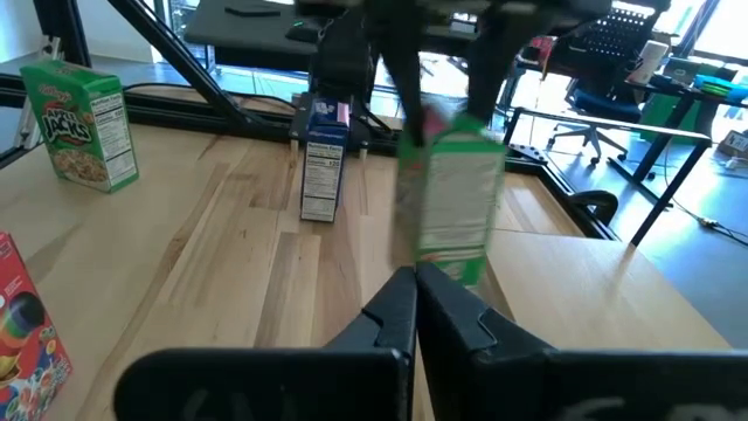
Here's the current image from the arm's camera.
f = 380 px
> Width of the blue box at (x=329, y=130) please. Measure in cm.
3.8 centimeters or so.
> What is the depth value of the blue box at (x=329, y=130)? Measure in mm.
It's about 379 millimeters away.
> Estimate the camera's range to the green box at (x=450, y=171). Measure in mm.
217 millimeters.
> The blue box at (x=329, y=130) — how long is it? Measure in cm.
About 13.6 centimeters.
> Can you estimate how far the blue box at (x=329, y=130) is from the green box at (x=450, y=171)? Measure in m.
I'd say 0.194 meters.
